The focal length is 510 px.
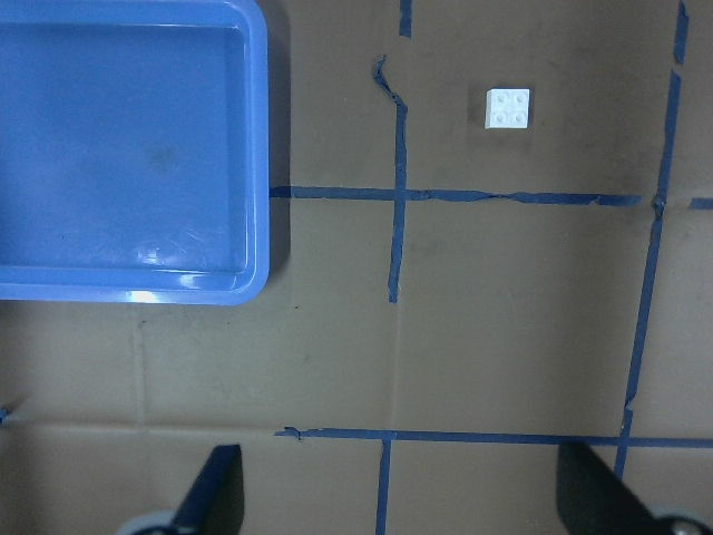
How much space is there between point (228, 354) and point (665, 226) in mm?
432

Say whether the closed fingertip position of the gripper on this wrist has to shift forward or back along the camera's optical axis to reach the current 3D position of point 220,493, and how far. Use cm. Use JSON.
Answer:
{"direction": "back", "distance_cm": 3.7}

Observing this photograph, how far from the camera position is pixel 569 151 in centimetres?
46.5

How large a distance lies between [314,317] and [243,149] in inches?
6.64

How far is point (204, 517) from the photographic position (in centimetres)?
11.0

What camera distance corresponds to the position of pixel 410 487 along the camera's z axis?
53.3cm

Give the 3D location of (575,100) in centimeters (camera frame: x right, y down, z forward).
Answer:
(18.8, -14.5, 45.6)

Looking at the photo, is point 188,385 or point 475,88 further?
point 188,385

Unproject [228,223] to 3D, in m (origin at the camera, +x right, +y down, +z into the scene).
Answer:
(-0.124, -0.038, 0.477)

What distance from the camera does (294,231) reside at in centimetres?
47.9

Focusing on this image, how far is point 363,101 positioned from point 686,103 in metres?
0.288

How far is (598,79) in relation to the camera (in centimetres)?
45.3

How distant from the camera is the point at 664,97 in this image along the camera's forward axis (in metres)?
0.456

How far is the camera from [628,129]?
46.1cm

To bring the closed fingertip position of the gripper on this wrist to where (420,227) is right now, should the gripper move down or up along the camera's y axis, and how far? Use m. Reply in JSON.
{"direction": "up", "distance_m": 0.094}

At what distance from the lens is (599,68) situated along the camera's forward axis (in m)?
0.451

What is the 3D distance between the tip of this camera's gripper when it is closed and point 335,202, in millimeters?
338

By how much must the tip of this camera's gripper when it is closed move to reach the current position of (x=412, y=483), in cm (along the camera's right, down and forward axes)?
(4.0, 16.6, 37.2)

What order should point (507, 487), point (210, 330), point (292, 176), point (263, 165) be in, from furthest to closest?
point (507, 487) > point (210, 330) > point (292, 176) > point (263, 165)

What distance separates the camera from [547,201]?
47.4cm

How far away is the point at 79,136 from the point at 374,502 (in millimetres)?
457

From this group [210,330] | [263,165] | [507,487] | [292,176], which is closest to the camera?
[263,165]

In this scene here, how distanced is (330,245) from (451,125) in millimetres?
155

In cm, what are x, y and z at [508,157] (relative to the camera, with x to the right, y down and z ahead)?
(13.2, -9.6, 46.6)

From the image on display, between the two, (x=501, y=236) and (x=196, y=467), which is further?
(x=196, y=467)

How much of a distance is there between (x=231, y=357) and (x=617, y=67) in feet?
1.457

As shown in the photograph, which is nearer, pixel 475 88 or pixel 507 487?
pixel 475 88
